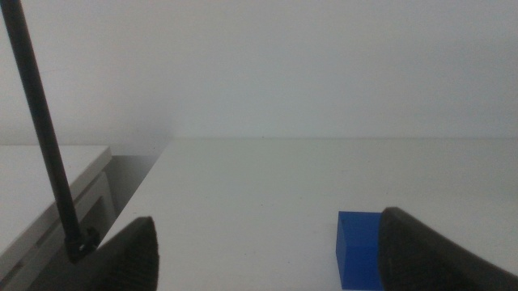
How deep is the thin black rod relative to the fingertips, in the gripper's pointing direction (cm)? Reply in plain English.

Roughly 30.7 cm.

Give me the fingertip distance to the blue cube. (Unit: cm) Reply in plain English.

Around 23.4 cm, I'd say.

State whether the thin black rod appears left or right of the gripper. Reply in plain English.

For the thin black rod, it's left.

